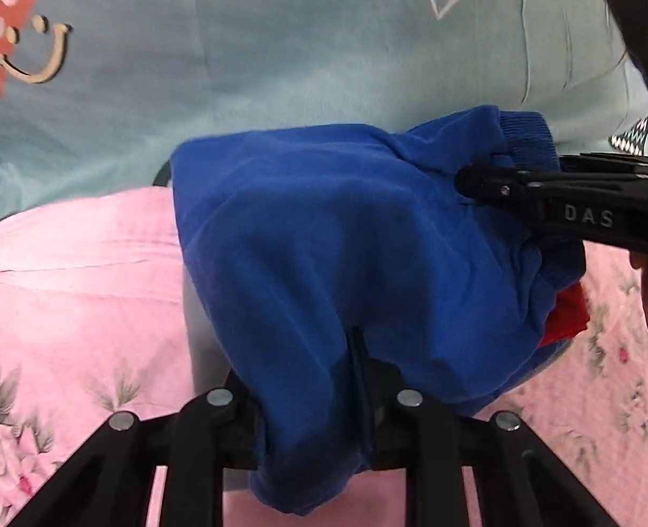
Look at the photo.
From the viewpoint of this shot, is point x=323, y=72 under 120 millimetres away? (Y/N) N
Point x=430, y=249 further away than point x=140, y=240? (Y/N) N
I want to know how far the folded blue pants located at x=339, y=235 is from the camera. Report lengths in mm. 126
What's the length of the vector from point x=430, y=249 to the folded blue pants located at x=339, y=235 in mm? 41
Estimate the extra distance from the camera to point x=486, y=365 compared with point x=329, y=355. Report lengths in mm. 32
